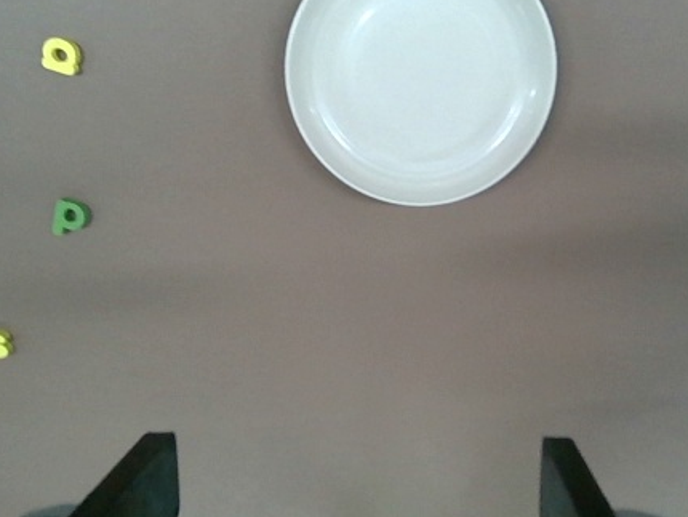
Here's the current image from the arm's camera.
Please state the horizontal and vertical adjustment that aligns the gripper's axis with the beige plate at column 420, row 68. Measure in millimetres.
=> To line the gripper up with the beige plate at column 420, row 68 in its own frame, it should move 25 mm right and 142 mm up.
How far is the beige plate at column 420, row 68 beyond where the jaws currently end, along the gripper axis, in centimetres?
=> 32.5 cm in the pointing direction.
